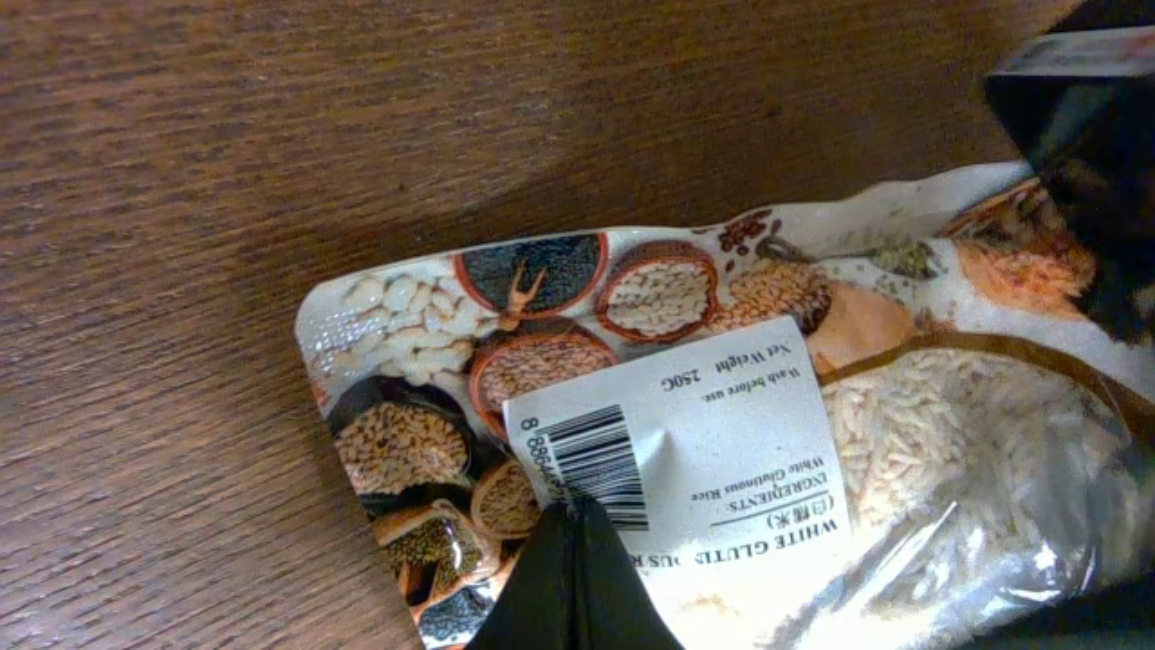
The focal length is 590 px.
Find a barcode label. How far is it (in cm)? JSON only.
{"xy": [591, 445], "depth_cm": 9.2}
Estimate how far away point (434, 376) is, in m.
0.090
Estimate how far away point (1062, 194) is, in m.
0.107
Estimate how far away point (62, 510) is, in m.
0.079
